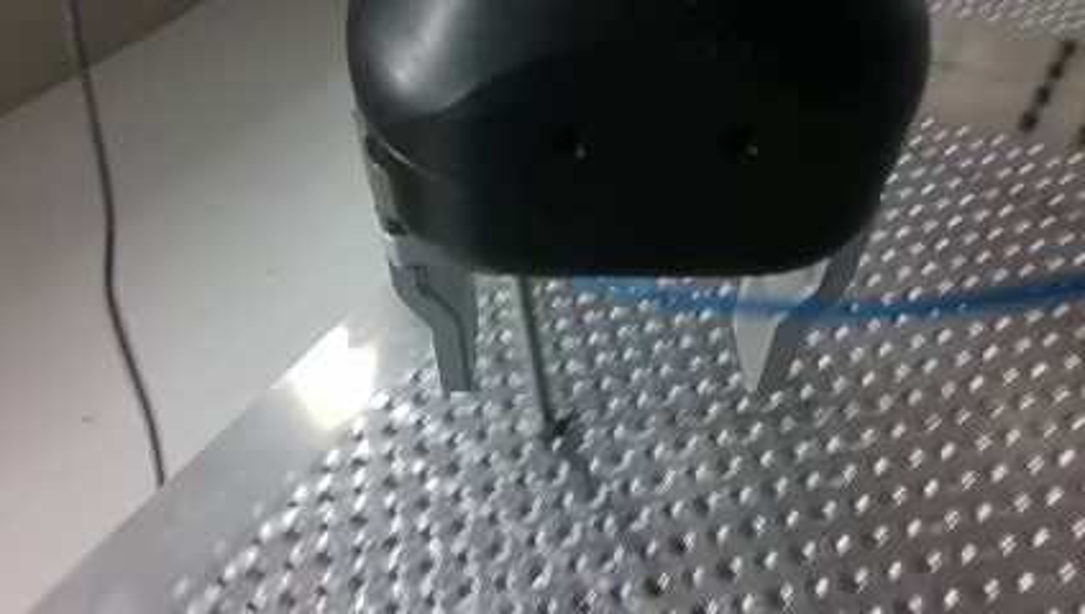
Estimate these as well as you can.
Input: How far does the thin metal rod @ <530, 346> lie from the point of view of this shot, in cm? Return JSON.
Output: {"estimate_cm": 31.1}
